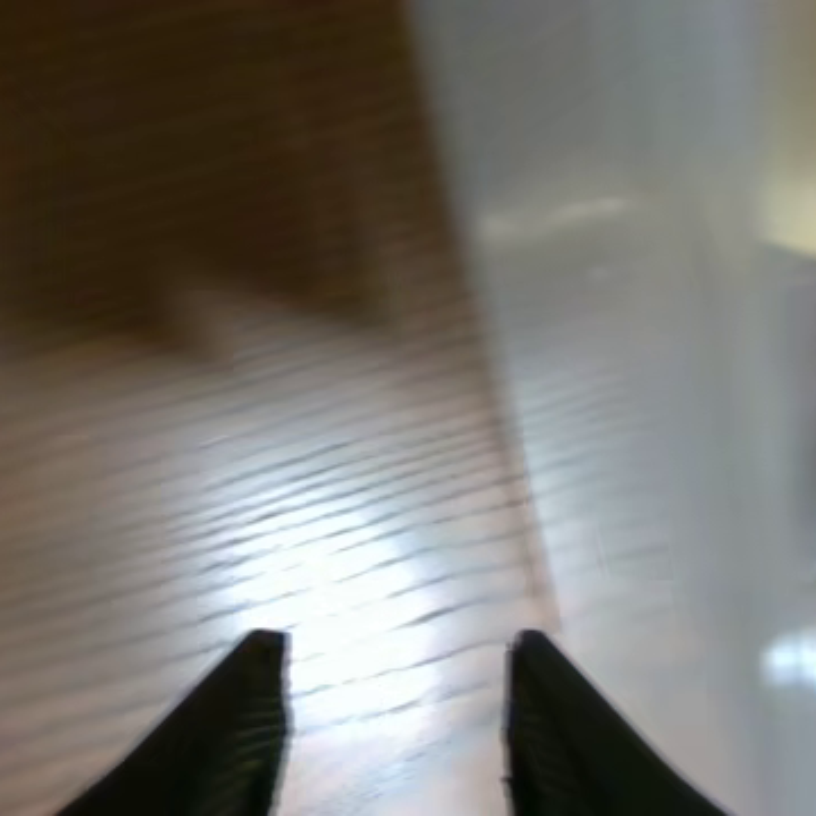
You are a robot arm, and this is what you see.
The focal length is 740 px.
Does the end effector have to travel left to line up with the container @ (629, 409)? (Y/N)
N

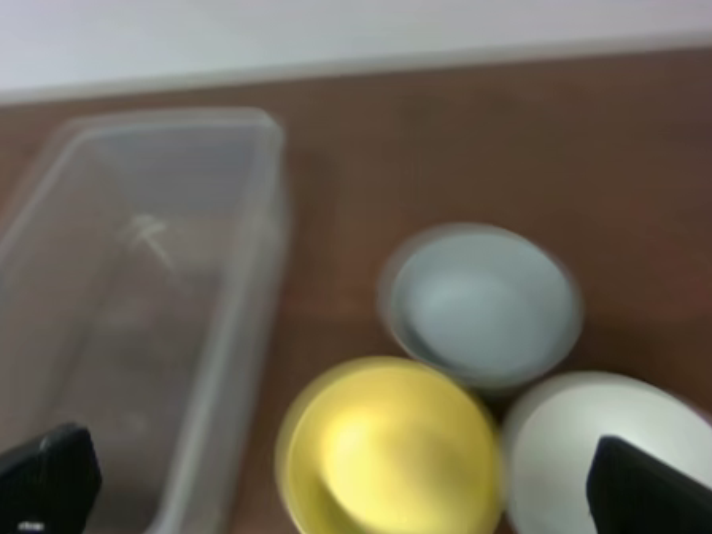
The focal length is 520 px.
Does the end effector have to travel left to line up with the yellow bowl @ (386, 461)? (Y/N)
N

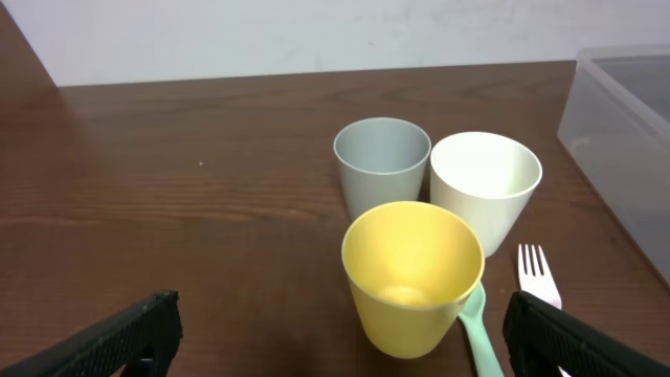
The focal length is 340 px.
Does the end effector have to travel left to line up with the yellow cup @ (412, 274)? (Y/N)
N

